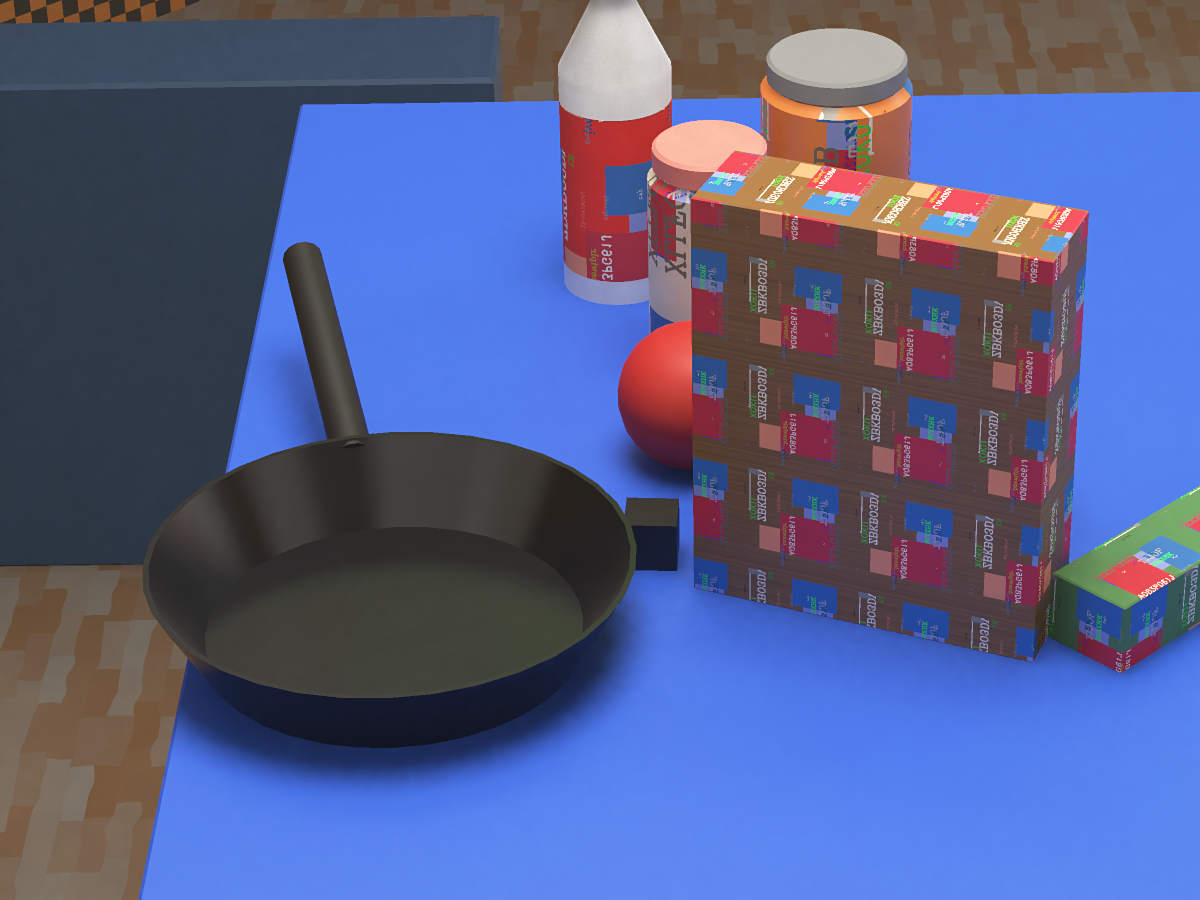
**does point (959, 237) sit further than 9 feet away from the lens
Write 1 for yes and 0 for no.**
0

**Estimate, in the real 3D scene, the distance from the pan at (386, 569) to the box at (884, 399). Report lengths in feet. Reply in plain English.**
Roughly 1 foot in a straight line.

**What's the depth of point (997, 645) in this frame? Report lengths in feet. Reply in plain English.**
Somewhere near 5 feet.

